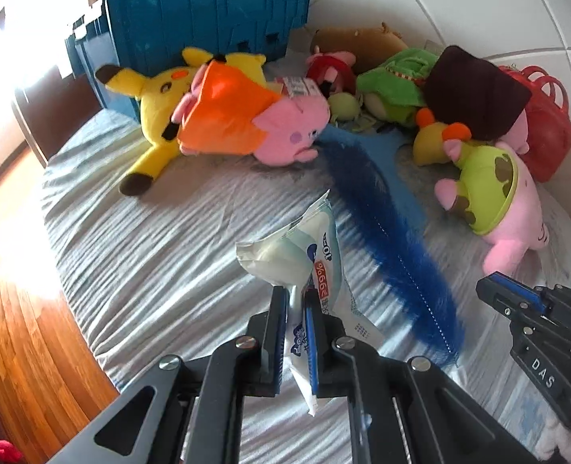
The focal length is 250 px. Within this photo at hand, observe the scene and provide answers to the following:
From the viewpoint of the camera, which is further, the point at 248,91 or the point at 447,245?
the point at 447,245

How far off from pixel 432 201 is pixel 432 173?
73 millimetres

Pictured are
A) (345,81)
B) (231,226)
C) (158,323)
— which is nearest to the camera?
(158,323)

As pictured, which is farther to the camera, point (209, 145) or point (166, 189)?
point (166, 189)

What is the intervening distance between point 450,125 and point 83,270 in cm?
57.9

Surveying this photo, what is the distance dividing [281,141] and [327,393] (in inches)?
11.38

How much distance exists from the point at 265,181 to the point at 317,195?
74 mm

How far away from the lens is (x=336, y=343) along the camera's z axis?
76mm

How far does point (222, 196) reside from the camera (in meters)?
0.316

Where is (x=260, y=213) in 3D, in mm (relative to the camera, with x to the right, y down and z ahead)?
(-31, -23, 302)

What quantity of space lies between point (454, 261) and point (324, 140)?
26.8 centimetres

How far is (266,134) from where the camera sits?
0.927 feet

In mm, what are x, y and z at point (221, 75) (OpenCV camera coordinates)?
(-72, -174, 227)

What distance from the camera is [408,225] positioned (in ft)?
0.952

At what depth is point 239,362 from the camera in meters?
0.069

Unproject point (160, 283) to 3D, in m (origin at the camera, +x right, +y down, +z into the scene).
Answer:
(-0.139, 0.056, 0.245)

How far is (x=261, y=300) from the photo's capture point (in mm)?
241

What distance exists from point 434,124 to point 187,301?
0.449 metres

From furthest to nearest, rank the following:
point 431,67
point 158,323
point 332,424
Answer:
point 431,67
point 158,323
point 332,424

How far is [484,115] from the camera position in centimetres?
27.9

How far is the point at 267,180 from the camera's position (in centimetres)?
33.2

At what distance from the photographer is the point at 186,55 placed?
281 mm

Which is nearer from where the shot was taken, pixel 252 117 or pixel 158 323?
pixel 158 323
